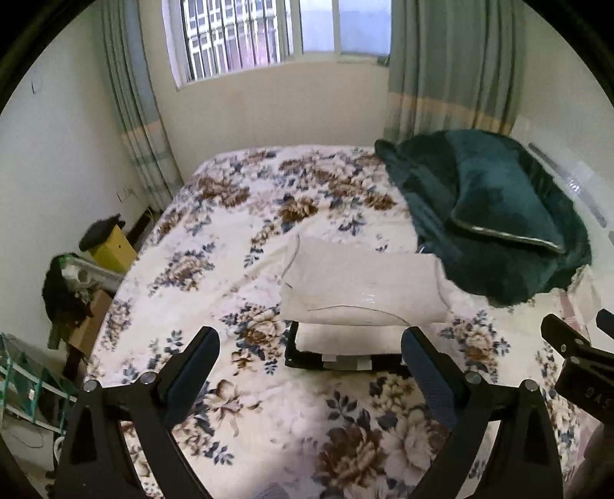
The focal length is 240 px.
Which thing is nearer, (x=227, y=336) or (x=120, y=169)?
(x=227, y=336)

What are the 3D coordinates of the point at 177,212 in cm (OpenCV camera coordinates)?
(-53.7, -19.8, 86.8)

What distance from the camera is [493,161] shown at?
1.826ft

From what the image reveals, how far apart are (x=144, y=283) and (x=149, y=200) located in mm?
1370

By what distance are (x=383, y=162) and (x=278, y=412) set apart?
1.015 metres

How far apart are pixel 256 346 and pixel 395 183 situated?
2.564 feet

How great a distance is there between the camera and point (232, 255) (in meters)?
0.679

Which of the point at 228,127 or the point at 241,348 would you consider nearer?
the point at 241,348

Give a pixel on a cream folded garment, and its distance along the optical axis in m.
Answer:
(360,283), 0.423 m

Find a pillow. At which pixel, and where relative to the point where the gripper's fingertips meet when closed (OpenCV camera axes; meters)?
[487, 215], offset (0.483, -0.153, 0.344)

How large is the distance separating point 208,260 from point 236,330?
0.850 feet

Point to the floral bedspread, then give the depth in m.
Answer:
(230, 215), 0.803 m

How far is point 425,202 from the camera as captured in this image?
708 mm

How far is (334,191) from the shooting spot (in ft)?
2.799

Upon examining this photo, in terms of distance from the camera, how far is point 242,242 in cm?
71.1

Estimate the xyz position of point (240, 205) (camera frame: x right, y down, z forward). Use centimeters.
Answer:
(-24.3, -20.3, 83.7)

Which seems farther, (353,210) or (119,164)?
(119,164)

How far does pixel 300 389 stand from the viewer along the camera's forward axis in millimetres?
428

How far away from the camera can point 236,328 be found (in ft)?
1.708

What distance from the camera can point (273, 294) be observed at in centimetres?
58.0
